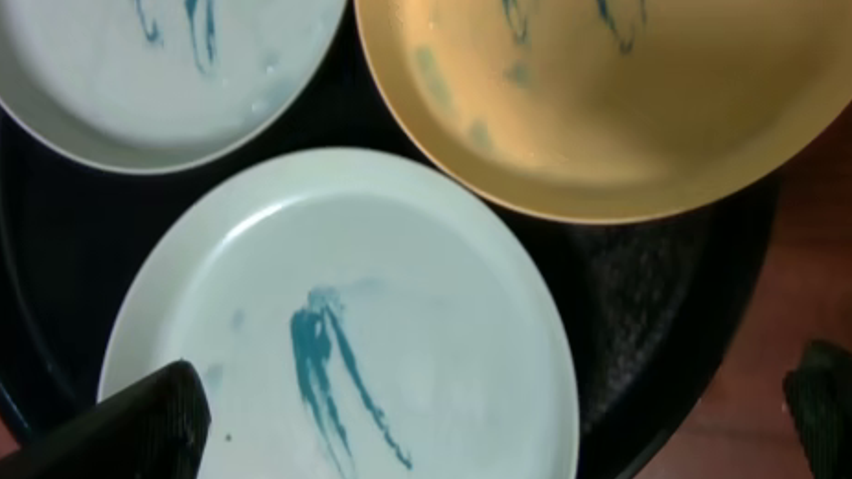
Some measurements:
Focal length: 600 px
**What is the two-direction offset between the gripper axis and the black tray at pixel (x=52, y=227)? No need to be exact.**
20 centimeters to the left, then 6 centimeters down

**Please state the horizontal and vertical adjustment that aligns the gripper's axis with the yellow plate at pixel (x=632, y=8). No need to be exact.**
5 centimeters to the right, then 4 centimeters up

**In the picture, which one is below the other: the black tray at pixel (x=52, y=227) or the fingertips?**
the fingertips

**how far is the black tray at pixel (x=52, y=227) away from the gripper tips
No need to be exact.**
27 centimeters

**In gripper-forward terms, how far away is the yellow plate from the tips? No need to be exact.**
15 centimeters

